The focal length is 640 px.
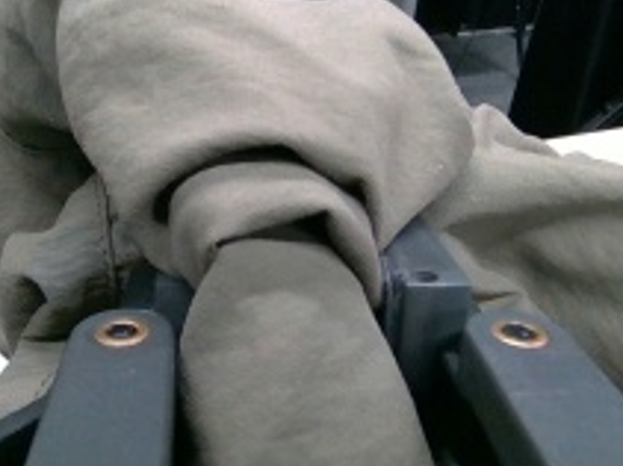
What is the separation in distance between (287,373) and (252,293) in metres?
0.010

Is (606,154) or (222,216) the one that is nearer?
(222,216)

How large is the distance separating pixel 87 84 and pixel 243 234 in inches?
1.25

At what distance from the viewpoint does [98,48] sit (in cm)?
8.6

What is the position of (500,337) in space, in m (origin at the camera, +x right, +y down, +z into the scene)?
(0.021, 0.012, 0.075)

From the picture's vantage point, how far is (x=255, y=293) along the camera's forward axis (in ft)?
0.239

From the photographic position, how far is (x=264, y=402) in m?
0.066

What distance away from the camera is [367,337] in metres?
0.073

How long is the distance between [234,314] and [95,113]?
0.036 metres

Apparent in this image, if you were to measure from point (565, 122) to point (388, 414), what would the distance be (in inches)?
66.74

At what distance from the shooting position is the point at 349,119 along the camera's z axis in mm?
88

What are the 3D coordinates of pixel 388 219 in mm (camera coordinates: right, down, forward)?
(10, -2, 89)

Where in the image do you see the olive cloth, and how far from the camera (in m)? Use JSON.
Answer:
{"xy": [237, 169], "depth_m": 0.082}

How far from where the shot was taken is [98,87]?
0.086 m

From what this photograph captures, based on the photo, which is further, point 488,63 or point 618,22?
point 488,63

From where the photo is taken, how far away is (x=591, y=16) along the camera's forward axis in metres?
1.461

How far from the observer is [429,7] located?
2482 mm

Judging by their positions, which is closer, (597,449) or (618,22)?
(597,449)
